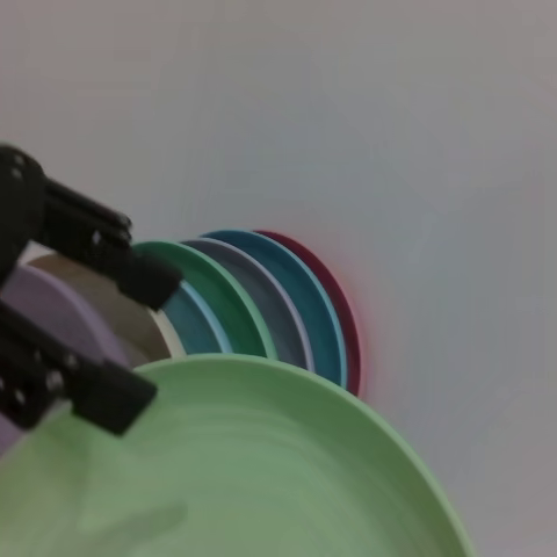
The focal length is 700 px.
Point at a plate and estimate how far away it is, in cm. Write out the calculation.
Location: (274, 304)
Edge pixels: (212, 239), (312, 362)
Apparent size = sqrt((312 - 212)^2 + (362 - 239)^2) = 159 px
Actual size ≈ 10.7 cm
Distance = focal length * actual size / apparent size = 700 * 10.7 / 159 = 47.1 cm
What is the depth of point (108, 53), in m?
0.598
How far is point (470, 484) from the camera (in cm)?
46.8
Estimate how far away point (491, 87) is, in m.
0.435
